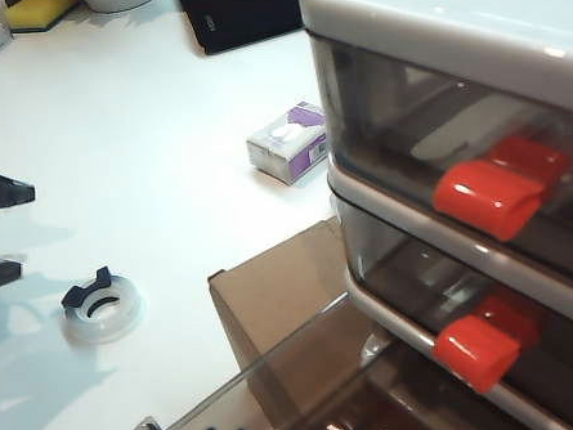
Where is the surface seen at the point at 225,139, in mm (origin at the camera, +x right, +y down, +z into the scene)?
(-58, -72, 562)

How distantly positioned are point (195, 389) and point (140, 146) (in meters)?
0.300

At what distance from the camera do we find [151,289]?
1.395 ft

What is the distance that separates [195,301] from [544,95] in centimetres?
33.6

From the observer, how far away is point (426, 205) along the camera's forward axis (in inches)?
5.70

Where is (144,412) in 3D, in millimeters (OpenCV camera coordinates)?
(-84, 118, 347)

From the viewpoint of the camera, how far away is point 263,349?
0.256 metres

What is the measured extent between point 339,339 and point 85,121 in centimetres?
48.1

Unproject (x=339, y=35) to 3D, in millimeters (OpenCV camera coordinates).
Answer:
(12, -40, 132)

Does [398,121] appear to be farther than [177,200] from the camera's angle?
No

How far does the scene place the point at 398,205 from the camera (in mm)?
151

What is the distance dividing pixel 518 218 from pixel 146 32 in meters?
0.770

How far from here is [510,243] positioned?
5.11 inches

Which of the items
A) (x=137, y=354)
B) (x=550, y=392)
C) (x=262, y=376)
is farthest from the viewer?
(x=137, y=354)

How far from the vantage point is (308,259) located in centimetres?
29.3

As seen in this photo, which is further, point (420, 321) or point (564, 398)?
point (420, 321)

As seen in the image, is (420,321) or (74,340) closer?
(420,321)

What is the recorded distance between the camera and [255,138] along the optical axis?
0.503 meters

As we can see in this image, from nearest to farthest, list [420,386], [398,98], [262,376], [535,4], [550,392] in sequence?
[535,4]
[398,98]
[550,392]
[420,386]
[262,376]

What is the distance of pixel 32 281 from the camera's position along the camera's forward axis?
0.455 m

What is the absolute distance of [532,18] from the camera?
0.104 m

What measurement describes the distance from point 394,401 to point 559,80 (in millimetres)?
159

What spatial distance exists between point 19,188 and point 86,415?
161 millimetres
